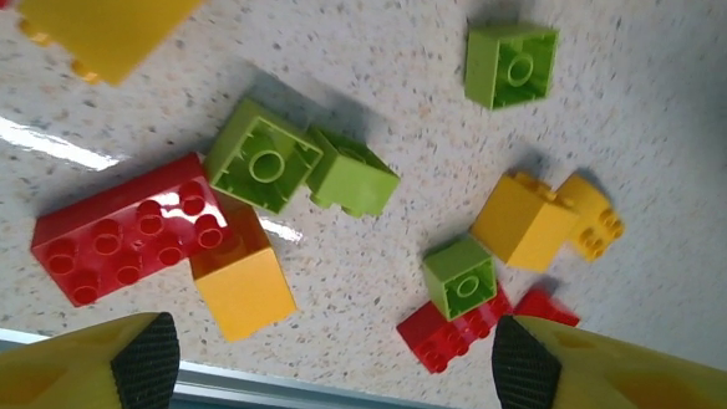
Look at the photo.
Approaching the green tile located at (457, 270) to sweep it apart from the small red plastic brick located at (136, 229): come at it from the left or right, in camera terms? left
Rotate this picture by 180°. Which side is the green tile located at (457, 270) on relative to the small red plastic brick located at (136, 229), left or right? left
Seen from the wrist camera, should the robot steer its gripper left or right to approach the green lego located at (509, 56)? right
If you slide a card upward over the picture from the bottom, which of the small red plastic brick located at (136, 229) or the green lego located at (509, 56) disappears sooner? the small red plastic brick
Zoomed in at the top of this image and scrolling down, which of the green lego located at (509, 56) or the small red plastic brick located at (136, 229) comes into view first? the green lego
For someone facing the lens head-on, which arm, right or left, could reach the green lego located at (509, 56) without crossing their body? left
